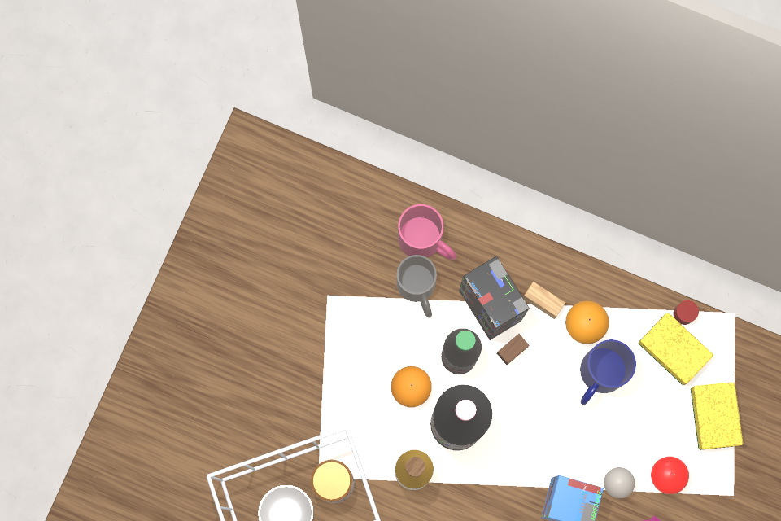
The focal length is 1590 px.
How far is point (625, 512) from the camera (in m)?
2.61
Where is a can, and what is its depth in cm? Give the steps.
Position in the image: (332, 481)
Opposite edges: (311, 481), (353, 481)
Apparent span = 353 - 311 = 42 px
Real span ≈ 6.7 cm
Distance from the camera = focal length × real span / apparent span = 1590 × 6.7 / 42 = 253.6 cm
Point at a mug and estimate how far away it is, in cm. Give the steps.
Position in the image: (416, 280)
Opposite edges: (396, 283), (434, 287)
Apparent span = √((434 - 396)² + (287 - 283)²) = 38 px
Real span ≈ 6.4 cm
Distance from the camera = focal length × real span / apparent span = 1590 × 6.4 / 38 = 267.8 cm
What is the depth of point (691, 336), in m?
2.63
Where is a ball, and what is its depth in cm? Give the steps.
Position in the image: (619, 483)
Opposite edges: (608, 471), (630, 493)
Apparent span = √((630 - 608)² + (493 - 471)²) = 31 px
Real span ≈ 4.8 cm
Distance from the camera = focal length × real span / apparent span = 1590 × 4.8 / 31 = 246.2 cm
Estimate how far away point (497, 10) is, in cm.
253.4
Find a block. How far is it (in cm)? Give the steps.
Position in the image: (543, 300)
Opposite edges: (528, 290), (559, 310)
Apparent span = √((559 - 528)² + (310 - 290)²) = 37 px
Real span ≈ 6.2 cm
Distance from the camera = focal length × real span / apparent span = 1590 × 6.2 / 37 = 266.4 cm
